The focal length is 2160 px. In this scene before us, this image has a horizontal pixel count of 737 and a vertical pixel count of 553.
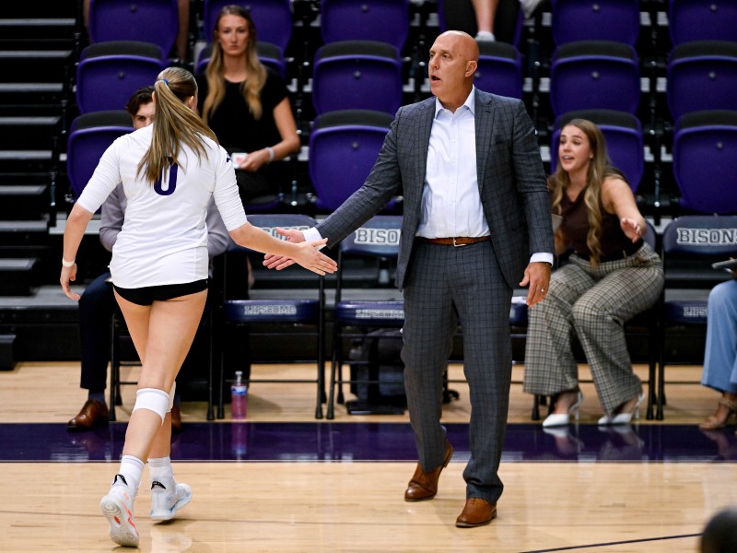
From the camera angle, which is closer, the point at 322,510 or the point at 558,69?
the point at 322,510

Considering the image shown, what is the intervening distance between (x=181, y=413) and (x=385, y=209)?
259 cm

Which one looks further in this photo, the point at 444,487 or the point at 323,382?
the point at 323,382

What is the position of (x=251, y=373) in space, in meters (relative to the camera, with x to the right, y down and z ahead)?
(-0.71, 0.60, 13.23)

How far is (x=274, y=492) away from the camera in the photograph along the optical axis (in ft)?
27.6

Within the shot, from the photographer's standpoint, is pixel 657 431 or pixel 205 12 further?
pixel 205 12

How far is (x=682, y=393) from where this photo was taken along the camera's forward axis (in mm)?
12691

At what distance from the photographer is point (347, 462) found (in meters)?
9.38

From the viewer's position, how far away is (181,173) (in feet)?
23.0

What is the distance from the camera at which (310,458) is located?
9.52 meters

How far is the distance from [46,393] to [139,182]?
17.5 feet

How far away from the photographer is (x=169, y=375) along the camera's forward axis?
23.4ft

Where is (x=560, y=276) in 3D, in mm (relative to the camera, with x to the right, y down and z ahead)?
(1023, 2, 11485)

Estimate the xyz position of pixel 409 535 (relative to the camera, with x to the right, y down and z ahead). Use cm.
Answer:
(14, 87, 728)

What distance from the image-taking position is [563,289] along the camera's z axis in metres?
11.3

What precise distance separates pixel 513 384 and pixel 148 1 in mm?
5082

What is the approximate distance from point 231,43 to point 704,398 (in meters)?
3.55

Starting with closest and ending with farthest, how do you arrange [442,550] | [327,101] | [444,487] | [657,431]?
1. [442,550]
2. [444,487]
3. [657,431]
4. [327,101]

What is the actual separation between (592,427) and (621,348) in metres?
0.44

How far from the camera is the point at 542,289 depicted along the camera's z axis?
751 cm

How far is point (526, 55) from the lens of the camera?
677 inches

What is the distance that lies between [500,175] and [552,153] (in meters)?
6.09

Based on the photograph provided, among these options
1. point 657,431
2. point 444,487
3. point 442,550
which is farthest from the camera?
point 657,431
